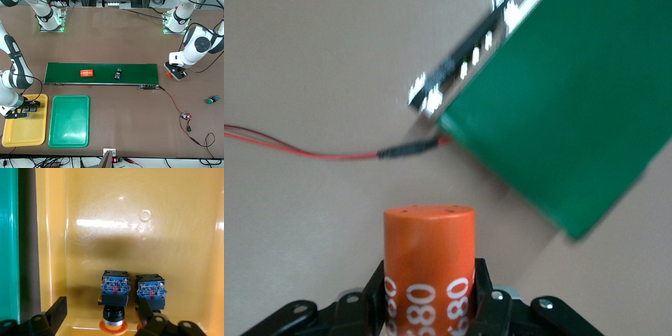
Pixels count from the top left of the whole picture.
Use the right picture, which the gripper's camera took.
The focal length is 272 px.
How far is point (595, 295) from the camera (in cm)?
30.1
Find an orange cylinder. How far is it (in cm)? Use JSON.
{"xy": [428, 244], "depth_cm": 11.9}
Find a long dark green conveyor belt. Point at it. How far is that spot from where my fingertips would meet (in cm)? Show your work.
Where the fingertips would meet: at (433, 273), depth ≈ 16.4 cm
Long dark green conveyor belt: at (574, 97), depth ≈ 20.3 cm
Ahead = object depth − fingertip depth = 20.3 − 16.4 = 3.9 cm
Right of the fingertips ≈ 10.4 cm
Down from the fingertips ≈ -11.8 cm
Straight-line distance = √(ahead² + right² + down²) = √(3.9² + 10.4² + (-11.8)²) = 16.2 cm
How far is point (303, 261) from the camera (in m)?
0.285
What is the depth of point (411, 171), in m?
0.276
